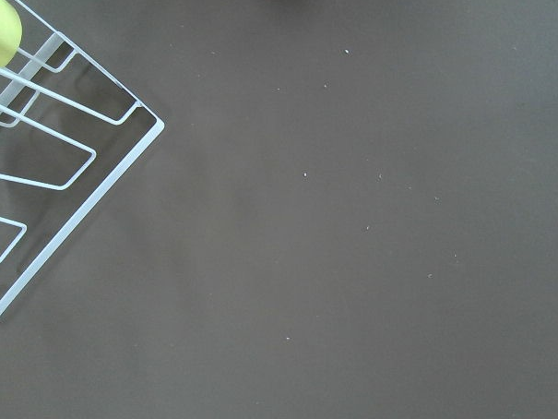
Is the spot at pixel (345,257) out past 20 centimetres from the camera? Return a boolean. True
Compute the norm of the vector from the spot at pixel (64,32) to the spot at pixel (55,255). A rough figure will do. About 20 centimetres
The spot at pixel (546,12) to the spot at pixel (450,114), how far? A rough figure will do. About 12 centimetres
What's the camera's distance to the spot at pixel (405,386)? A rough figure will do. About 33 centimetres
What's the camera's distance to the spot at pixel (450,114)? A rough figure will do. About 35 centimetres
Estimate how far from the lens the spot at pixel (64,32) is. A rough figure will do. About 40 centimetres
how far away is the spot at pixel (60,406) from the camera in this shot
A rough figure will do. About 35 centimetres
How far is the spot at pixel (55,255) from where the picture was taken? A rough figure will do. About 37 centimetres
